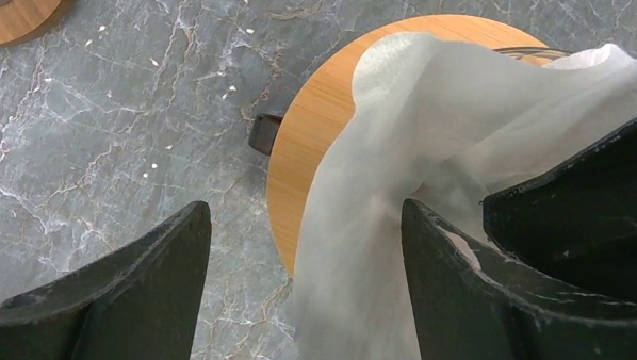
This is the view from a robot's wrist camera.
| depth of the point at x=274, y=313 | 27.0 centimeters |
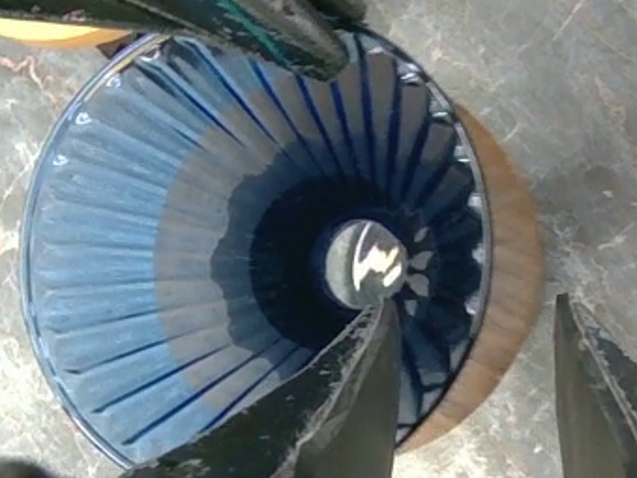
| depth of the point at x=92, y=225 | 18.3 centimeters |
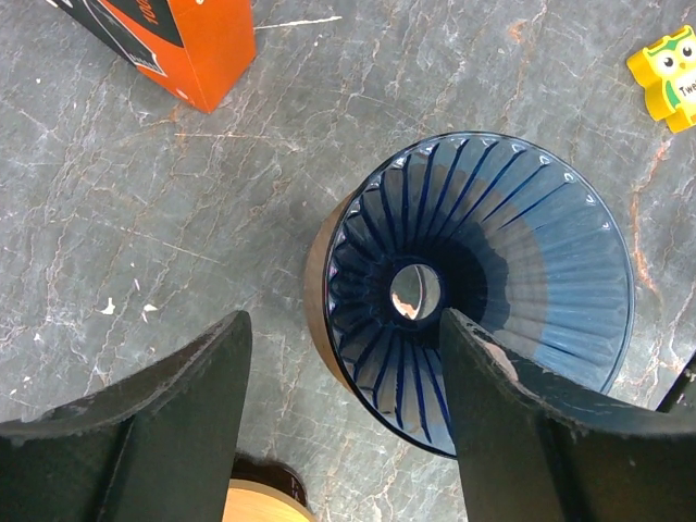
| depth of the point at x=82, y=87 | 30.8 centimeters |
